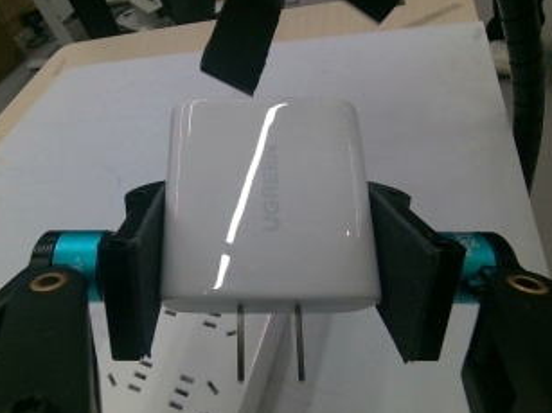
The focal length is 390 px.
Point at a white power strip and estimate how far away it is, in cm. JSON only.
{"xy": [178, 386], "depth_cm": 19.1}
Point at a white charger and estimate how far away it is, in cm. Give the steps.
Position in the image: (268, 252)
Endpoints: (164, 239), (373, 239)
Size in the image = 373 - 164 = 209 px
Physical size ≈ 4.9 cm
Distance = focal length · physical size / size in the image = 390 · 4.9 / 209 = 9.1 cm
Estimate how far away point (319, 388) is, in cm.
20.1
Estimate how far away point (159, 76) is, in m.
0.45
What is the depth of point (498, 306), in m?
0.06
